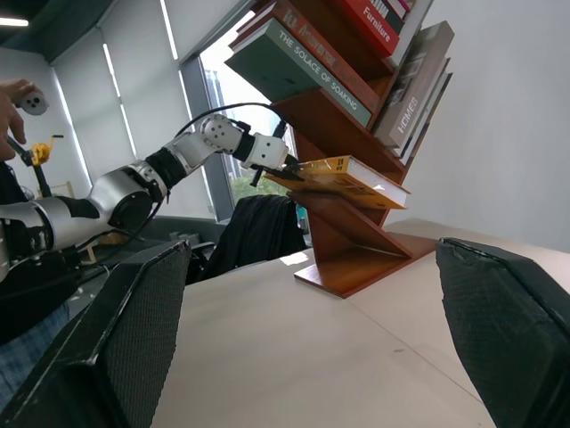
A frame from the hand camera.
Question: Of the two, pixel x=462, y=307 and pixel x=165, y=194, which one is farther back? Answer in JSON.
Answer: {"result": "pixel x=165, y=194"}

Question: Of the two, pixel x=360, y=293 and pixel x=329, y=76, which one is farther back? Answer in JSON.
Answer: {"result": "pixel x=360, y=293"}

Question: From where this photo was taken, how far away is pixel x=156, y=185? Answer in millimeters. Answer in JSON.
Answer: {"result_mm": 510}

Question: Estimate, in the real 3D scene, the distance from pixel x=339, y=26 to pixel x=366, y=52. Answer in millimeters. Answer in JSON.
Answer: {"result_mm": 64}

Question: How far back from the lens is pixel x=339, y=26? Answer in millimeters. Answer in JSON.
Answer: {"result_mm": 531}

Question: Measure pixel x=329, y=76 to pixel x=156, y=185, straight line. Answer in millimeters. Answer in JSON.
Answer: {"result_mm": 297}

Question: How far apart, point to point, are pixel x=462, y=307 and pixel x=165, y=194? Answer in millimeters. Answer in JSON.
Answer: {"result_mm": 499}

